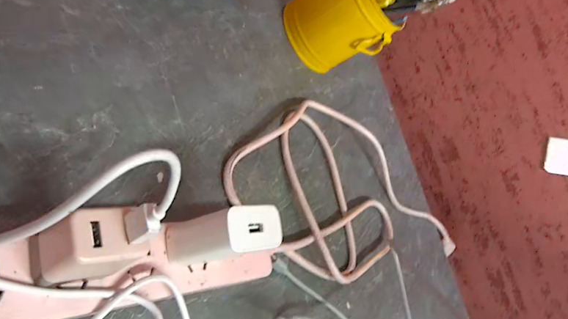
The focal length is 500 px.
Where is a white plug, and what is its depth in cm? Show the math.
Pixel: (235, 232)
Endpoints: (166, 246), (280, 222)
Span in pixels = sqrt((280 - 166)^2 + (246 - 222)^2) = 116 px
Actual span: about 7.3 cm
Depth = focal length * actual span / span in pixels = 500 * 7.3 / 116 = 31.5 cm
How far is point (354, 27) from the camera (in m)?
0.55
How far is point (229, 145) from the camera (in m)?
0.44
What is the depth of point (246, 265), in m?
0.37
